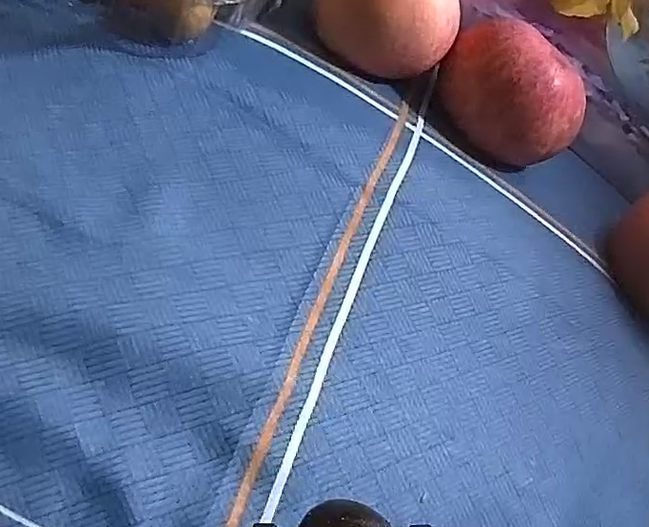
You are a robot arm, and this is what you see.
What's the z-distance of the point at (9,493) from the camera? 5.3 in
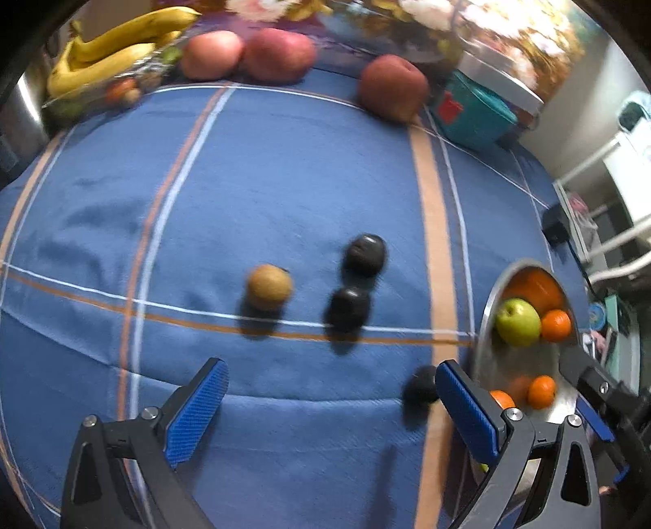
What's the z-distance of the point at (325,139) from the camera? 7.4 in
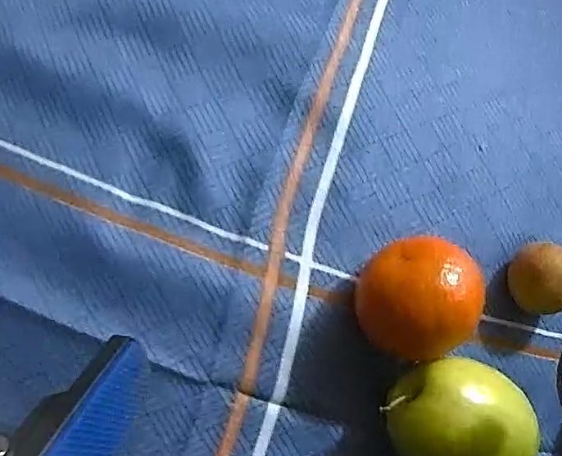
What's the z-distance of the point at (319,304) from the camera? 5.9 in
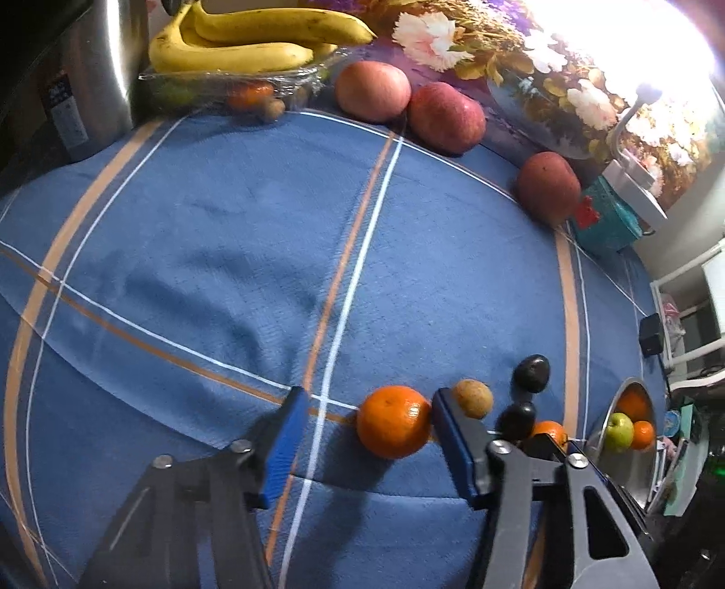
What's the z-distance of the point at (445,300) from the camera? 7.0 in
